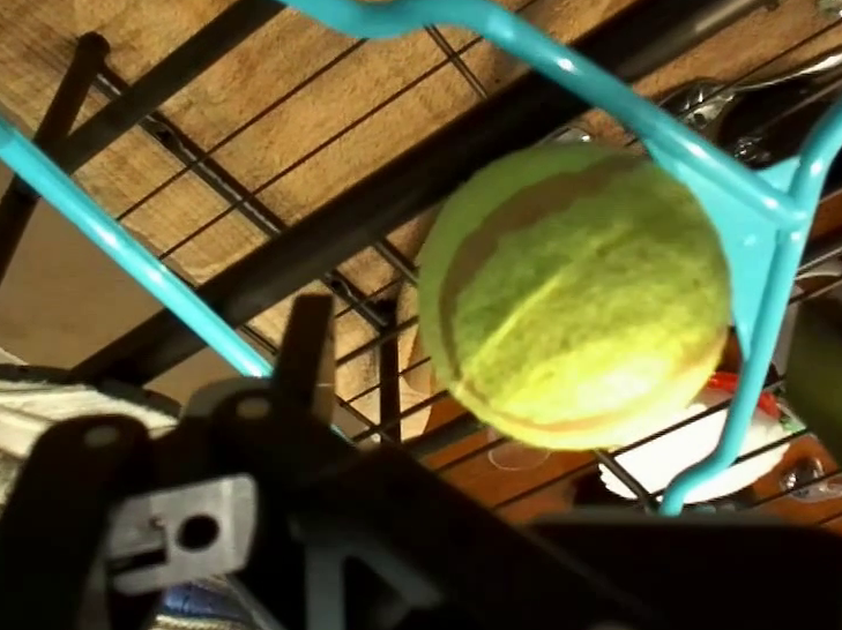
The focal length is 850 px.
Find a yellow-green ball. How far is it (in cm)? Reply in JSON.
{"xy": [574, 291], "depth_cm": 15.3}
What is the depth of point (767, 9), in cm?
50.7
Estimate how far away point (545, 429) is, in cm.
16.1
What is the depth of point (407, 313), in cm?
66.1
